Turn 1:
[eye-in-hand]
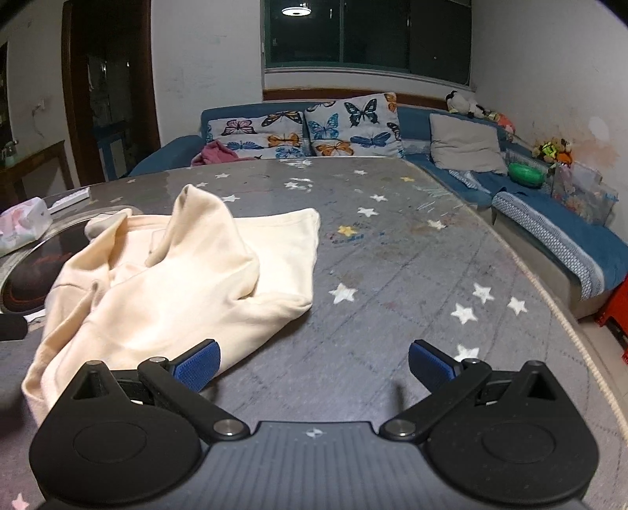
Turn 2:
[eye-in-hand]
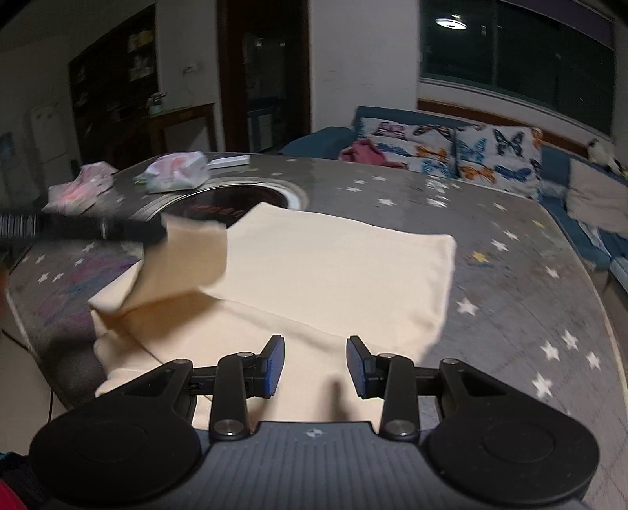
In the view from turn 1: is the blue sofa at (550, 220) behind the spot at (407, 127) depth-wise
no
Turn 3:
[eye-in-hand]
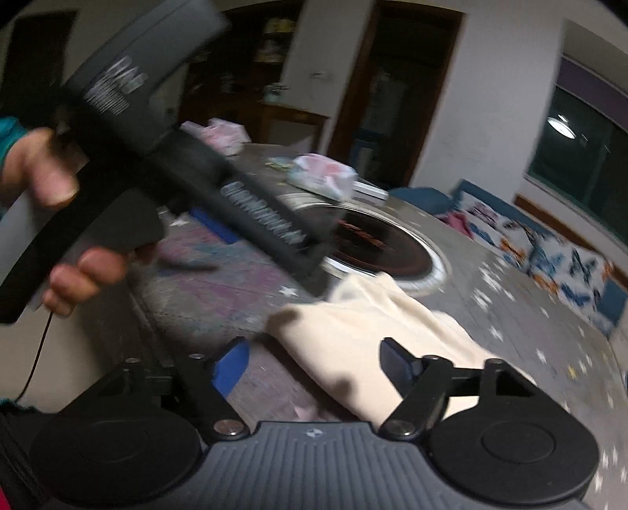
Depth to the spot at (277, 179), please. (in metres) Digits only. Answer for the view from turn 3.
0.59
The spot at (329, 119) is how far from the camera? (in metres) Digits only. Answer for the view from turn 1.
1.63
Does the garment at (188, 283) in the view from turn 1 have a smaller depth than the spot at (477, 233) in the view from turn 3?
yes
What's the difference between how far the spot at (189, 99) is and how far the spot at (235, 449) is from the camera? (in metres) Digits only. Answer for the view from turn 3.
3.56
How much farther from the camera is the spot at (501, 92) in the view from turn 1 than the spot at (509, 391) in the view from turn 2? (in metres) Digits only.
1.78
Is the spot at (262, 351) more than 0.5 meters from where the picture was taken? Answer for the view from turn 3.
no
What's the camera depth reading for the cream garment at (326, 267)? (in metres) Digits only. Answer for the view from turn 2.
0.30
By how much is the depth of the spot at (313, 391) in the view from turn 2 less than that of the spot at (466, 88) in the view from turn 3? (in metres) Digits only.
1.43
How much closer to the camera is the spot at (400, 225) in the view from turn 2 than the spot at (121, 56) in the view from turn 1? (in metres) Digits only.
1.84
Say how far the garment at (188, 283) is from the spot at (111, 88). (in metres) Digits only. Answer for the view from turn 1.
3.97
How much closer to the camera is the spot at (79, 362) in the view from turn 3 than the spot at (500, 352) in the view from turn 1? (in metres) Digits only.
0.03
